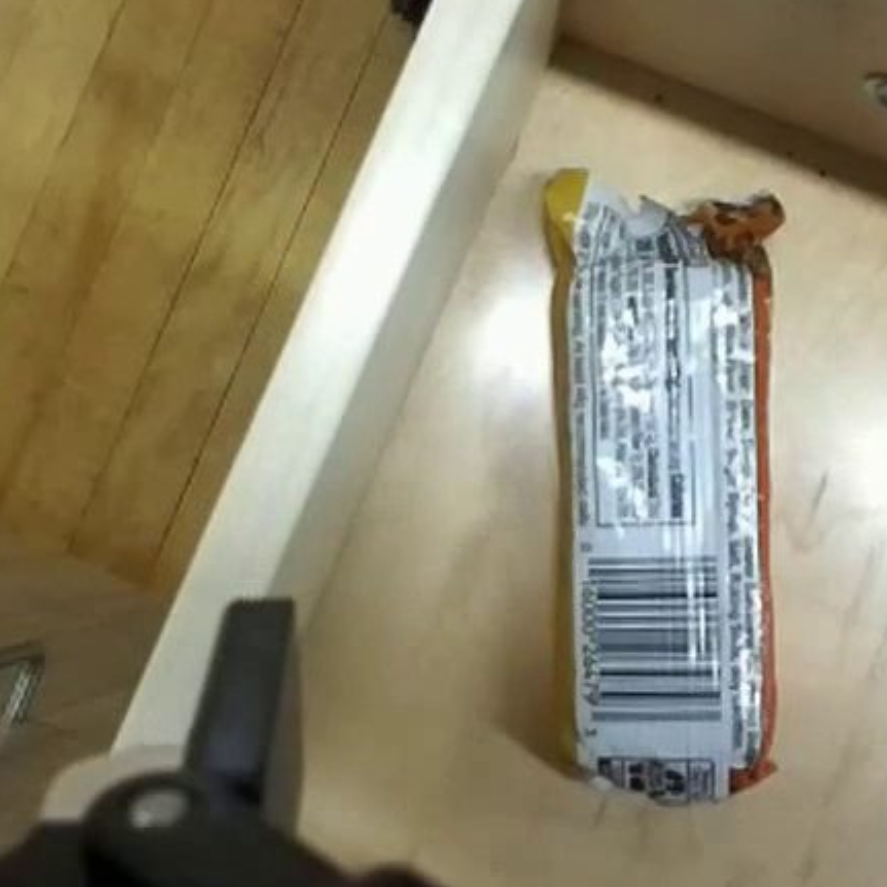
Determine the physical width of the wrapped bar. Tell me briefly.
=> 40 millimeters, roughly.
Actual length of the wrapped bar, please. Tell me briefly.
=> Probably 118 millimeters.
